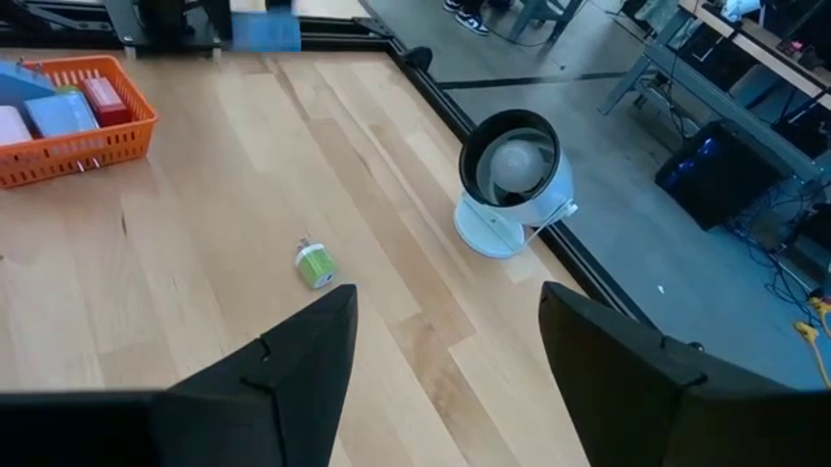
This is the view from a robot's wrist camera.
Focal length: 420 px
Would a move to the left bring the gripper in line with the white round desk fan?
No.
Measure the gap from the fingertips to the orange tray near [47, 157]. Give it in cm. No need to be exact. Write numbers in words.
Forty-five centimetres.
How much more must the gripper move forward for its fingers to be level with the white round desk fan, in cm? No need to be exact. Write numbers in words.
Thirty-six centimetres.
